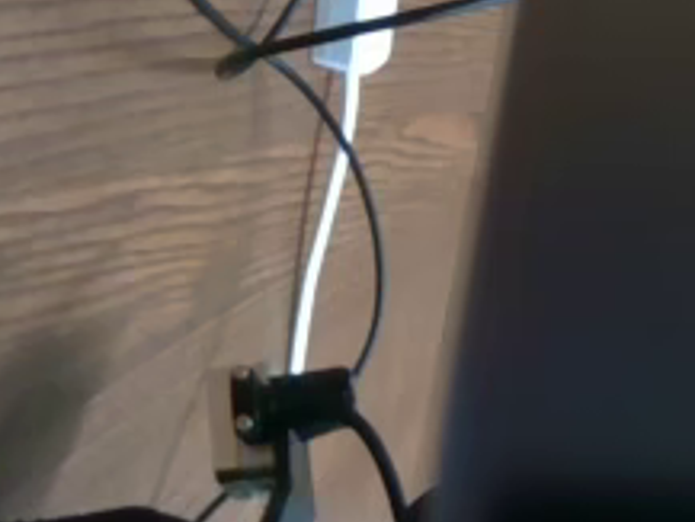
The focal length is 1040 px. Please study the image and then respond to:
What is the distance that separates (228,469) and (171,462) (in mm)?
174

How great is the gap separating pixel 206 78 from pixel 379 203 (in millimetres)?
290

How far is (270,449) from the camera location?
35.9 centimetres

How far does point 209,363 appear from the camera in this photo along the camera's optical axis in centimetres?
54.1

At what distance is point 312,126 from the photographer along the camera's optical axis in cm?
59.2

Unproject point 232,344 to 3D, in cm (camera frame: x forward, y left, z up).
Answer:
(56.1, 5.7, -4.4)

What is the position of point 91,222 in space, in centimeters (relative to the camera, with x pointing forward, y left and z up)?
(41.1, 9.1, 1.3)

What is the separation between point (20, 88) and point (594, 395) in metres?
0.33

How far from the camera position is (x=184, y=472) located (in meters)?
0.54

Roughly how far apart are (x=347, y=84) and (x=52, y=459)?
272 millimetres

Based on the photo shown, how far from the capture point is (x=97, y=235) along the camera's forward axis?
16.46 inches

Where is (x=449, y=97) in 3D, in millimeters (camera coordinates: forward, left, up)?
(854, -86, 131)

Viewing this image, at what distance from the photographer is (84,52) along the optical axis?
0.38m

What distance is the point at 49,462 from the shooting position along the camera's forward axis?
42.2 cm

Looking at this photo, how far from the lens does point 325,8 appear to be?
0.56 meters

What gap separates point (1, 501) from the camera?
0.40m

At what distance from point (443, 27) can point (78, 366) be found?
0.46m
